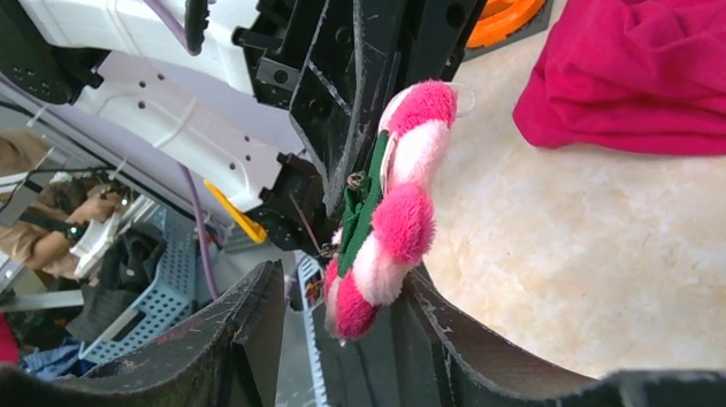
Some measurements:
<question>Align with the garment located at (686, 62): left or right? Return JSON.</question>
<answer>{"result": "right"}</answer>
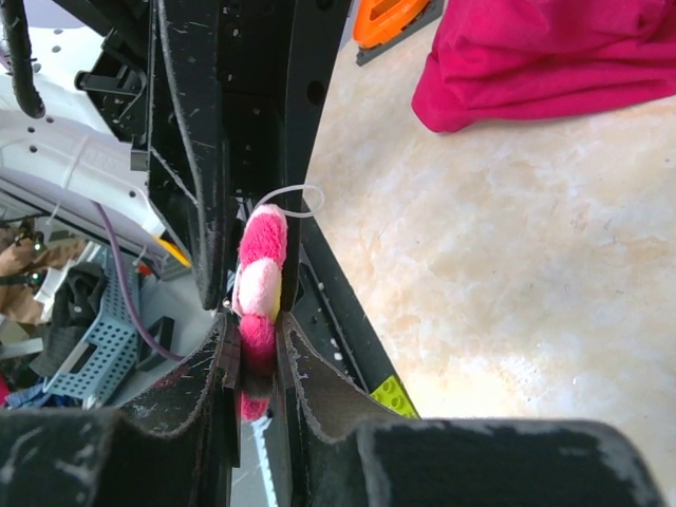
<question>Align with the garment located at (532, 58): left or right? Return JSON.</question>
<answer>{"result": "right"}</answer>
